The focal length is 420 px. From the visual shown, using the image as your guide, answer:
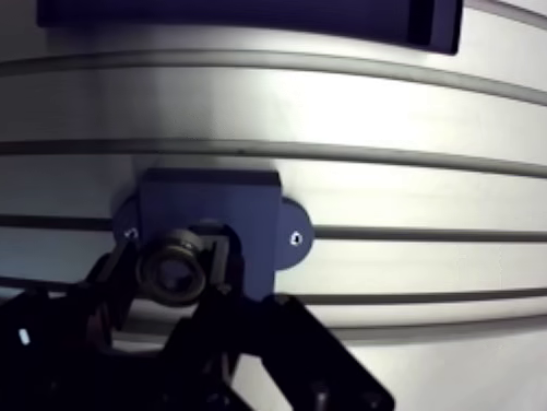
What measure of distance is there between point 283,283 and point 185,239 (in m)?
0.11

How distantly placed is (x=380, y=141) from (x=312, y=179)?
0.148 ft

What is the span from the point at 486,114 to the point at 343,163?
98 mm

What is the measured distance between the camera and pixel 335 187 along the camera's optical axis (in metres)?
0.24

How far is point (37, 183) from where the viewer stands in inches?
9.03

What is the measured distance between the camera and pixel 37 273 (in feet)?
0.83

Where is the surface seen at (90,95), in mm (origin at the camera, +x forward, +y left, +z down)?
(213, 102, -62)

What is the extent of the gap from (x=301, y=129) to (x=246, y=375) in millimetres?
177

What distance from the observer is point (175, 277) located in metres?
0.17

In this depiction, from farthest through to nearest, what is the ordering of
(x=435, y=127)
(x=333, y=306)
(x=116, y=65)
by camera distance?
(x=333, y=306) > (x=435, y=127) > (x=116, y=65)

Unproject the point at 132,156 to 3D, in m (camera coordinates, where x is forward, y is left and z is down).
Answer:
(0.228, 0.080, -0.028)

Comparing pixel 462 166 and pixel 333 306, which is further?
pixel 333 306

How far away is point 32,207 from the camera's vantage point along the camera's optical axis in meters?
0.23

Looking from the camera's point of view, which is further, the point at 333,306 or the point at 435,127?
the point at 333,306

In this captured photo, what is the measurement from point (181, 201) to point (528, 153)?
224 millimetres

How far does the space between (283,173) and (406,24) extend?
10.9cm

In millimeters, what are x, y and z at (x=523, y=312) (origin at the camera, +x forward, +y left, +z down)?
(295, -209, 86)

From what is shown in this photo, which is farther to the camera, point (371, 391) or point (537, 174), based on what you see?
point (537, 174)

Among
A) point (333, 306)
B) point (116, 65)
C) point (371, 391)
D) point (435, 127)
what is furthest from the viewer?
point (333, 306)

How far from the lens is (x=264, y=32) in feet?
0.68

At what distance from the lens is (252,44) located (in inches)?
8.26

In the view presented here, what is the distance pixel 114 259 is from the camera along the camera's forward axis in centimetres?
15.3

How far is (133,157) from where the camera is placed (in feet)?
0.75
